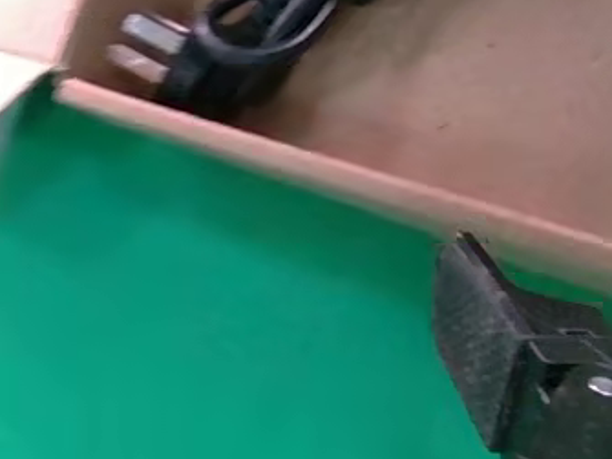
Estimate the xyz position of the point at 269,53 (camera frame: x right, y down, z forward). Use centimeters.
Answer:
(-1.2, -5.2, 23.8)

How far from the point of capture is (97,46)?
253 millimetres

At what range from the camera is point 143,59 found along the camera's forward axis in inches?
10.15

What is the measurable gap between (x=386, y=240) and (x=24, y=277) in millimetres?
138

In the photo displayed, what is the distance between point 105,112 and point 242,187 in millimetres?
56

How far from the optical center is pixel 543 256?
200 mm

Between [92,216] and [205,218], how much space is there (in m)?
0.05

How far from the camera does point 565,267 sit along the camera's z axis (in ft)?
0.65

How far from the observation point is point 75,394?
0.28 m

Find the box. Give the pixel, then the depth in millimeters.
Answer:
[545,50], 248 millimeters

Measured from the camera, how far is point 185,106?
254 millimetres

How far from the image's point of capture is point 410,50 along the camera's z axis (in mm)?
261

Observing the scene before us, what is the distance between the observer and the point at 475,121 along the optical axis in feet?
0.82

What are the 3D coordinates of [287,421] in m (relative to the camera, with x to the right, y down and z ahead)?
(-0.007, 0.061, 0.256)

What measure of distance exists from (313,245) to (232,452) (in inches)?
2.83

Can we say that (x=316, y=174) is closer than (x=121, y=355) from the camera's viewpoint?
Yes
